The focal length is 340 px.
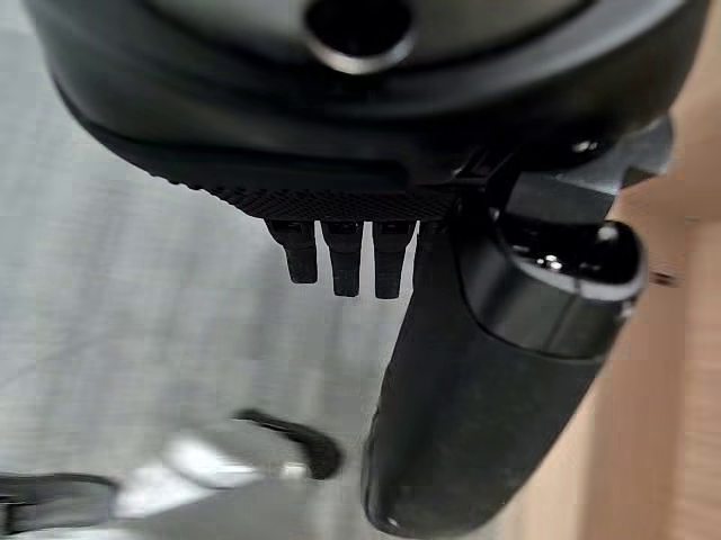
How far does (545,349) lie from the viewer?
0.198 ft

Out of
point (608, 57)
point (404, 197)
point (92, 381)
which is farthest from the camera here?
point (92, 381)

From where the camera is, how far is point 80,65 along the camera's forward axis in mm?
52

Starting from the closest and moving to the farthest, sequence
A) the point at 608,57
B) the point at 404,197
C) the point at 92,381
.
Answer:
1. the point at 608,57
2. the point at 404,197
3. the point at 92,381

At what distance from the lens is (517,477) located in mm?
81

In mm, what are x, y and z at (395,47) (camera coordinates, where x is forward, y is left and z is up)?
(48, -3, 33)

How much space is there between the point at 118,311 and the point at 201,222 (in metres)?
0.188

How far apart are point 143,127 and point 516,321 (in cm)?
7.4

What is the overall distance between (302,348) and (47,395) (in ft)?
1.257

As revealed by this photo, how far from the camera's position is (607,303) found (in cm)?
5.5

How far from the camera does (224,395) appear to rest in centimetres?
53.8

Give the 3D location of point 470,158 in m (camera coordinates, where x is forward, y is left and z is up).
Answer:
(0.054, -0.015, 0.020)

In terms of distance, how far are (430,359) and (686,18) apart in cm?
6.5

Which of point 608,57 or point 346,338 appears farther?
point 346,338

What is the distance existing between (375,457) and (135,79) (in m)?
0.104

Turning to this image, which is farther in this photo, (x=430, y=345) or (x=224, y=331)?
(x=224, y=331)

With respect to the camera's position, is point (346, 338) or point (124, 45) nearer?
point (124, 45)

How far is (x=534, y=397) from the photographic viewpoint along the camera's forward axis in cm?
6.6

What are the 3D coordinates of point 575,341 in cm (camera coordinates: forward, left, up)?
(5.9, -3.4, -1.0)

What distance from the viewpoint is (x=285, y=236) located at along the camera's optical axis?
0.410 feet

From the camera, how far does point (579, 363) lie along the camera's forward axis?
0.061m

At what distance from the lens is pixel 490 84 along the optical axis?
50 mm

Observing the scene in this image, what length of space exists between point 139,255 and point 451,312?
0.627m
